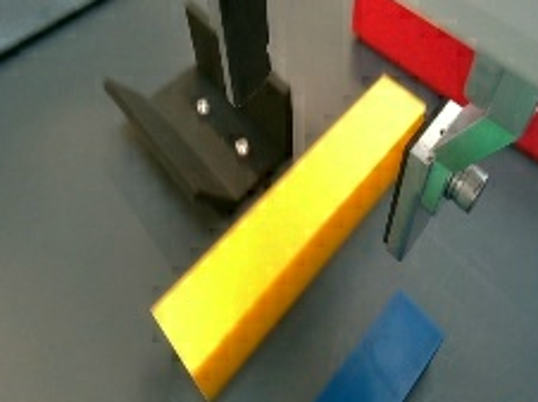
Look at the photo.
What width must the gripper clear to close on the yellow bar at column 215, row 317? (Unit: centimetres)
Approx. 5.2 centimetres.

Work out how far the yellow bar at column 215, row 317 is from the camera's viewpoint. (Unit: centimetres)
Approx. 19.2 centimetres.

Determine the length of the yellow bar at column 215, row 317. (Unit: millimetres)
Approx. 199 millimetres.

